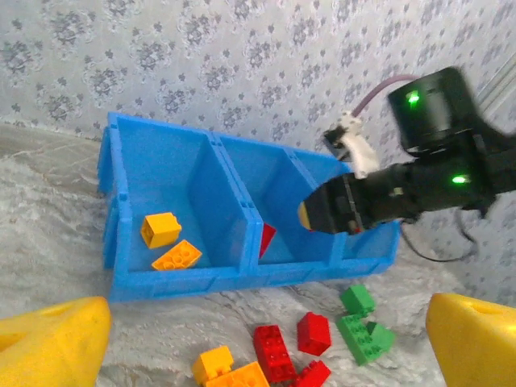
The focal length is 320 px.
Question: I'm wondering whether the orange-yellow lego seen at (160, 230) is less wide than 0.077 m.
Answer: yes

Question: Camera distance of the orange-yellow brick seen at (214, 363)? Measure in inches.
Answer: about 12.4 in

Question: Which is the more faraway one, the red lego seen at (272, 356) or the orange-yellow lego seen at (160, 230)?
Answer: the orange-yellow lego

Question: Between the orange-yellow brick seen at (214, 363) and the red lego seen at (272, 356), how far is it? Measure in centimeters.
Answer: about 7.4 cm

